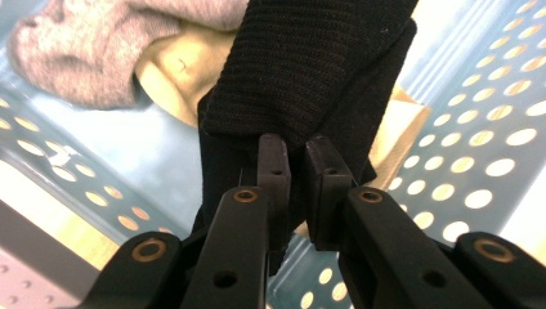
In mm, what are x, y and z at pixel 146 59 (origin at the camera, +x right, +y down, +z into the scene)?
(-61, -45, 133)

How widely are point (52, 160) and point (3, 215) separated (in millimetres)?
45

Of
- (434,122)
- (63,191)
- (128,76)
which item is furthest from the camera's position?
(434,122)

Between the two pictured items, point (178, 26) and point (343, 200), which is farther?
point (178, 26)

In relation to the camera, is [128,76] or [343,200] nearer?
[343,200]

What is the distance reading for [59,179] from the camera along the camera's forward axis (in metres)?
0.101

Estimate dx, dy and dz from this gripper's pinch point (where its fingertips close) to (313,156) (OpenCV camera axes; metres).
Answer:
(0.003, -0.001, -0.022)

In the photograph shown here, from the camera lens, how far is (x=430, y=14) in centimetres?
17.7

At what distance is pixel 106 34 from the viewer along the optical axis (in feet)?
0.393

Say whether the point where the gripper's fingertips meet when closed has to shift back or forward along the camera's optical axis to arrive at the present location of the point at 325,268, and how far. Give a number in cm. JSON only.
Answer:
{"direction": "forward", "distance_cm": 3.4}

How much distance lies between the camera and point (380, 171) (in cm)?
14.1

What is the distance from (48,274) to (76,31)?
0.331 ft

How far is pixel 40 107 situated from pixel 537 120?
0.712ft

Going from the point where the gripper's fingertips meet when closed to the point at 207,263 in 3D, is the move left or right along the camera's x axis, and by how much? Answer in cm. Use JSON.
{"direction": "left", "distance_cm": 2.2}

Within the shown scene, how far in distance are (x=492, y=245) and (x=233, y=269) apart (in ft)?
0.179

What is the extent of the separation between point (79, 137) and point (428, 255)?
0.156m

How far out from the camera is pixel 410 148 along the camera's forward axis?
160mm

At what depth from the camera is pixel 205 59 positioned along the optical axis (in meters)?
0.144

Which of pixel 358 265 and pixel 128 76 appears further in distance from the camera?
pixel 128 76

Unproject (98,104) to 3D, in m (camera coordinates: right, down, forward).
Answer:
(-0.085, -0.024, 0.136)

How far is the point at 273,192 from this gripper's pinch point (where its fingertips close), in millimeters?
33

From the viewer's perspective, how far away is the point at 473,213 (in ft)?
0.330

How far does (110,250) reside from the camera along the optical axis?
144 mm

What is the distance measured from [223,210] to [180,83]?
0.304 feet

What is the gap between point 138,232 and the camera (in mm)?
110

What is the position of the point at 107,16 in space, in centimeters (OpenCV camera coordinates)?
(-7.1, -6.0, 11.9)

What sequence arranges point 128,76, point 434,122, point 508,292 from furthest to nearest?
point 434,122 > point 128,76 > point 508,292
